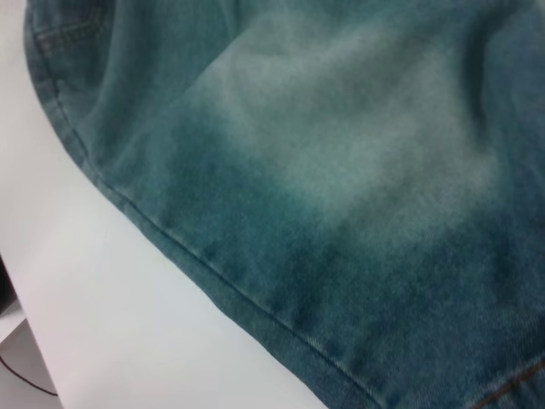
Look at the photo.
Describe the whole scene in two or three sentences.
A piece of blue denim clothing, faded to a paler shade in the middle, covers most of the view, with a stitched seam running along its edge and a bit of brownish stitching at the bottom right. It lies on a plain white surface that shows at the left and bottom. Past the edge of that surface, at the lower left, there is a dark shape and a thin dark line that looks like a cable.

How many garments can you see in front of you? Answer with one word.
One

Find the distance between the white table at pixel (x=102, y=325) and the camera. Write numbers in words.
twenty-nine centimetres

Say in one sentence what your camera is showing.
A blue denim garment with a faded patch is lying on a smooth white surface.

